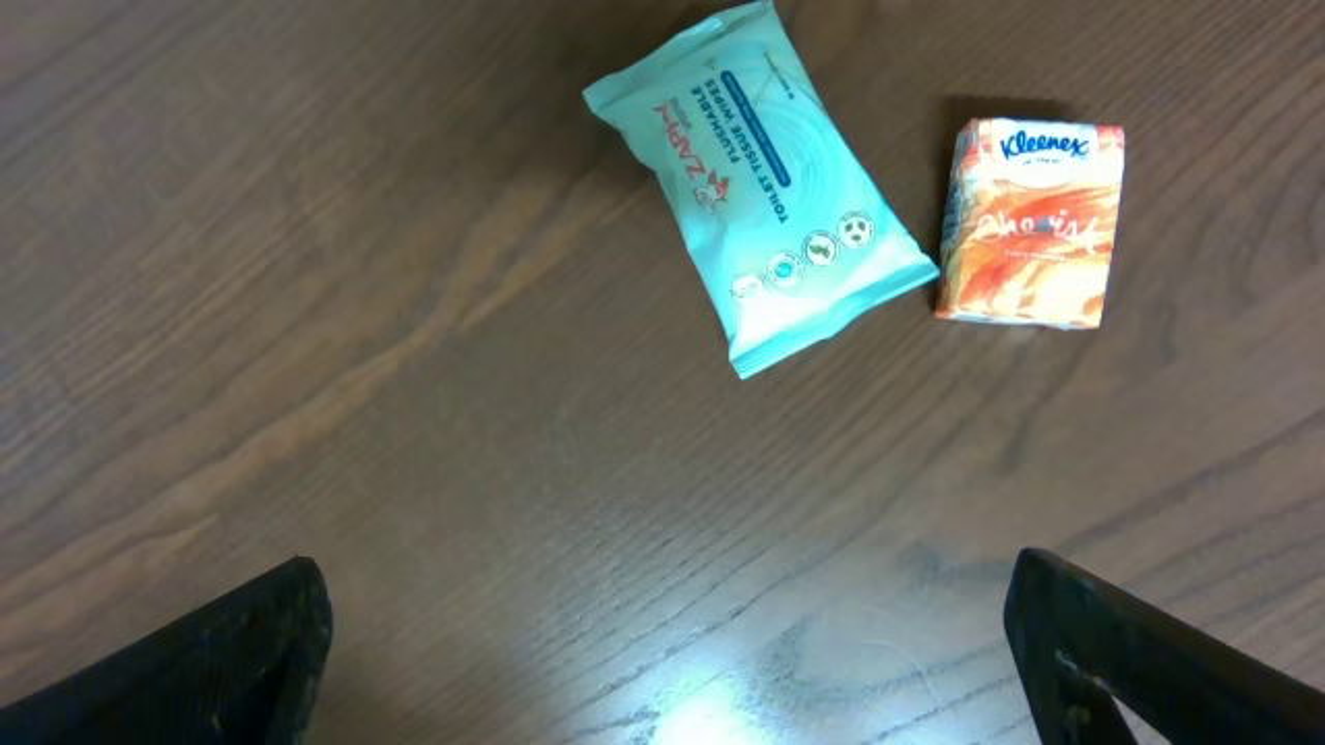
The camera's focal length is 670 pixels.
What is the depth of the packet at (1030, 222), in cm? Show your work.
Physical size ≈ 7.2 cm
Edge pixels: (1023, 322), (1039, 122)
Size in the image = √((1039 - 1023)² + (322 - 122)²) = 201 px
Distance from the camera = focal length · physical size / size in the image = 670 · 7.2 / 201 = 24.0 cm
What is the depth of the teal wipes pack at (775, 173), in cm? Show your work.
Physical size ≈ 6.7 cm
Edge pixels: (682, 226), (839, 137)
Size in the image = √((839 - 682)² + (226 - 137)²) = 180 px
Distance from the camera = focal length · physical size / size in the image = 670 · 6.7 / 180 = 24.9 cm
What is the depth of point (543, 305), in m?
0.286
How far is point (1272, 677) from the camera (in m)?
0.061
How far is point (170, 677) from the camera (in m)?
0.066
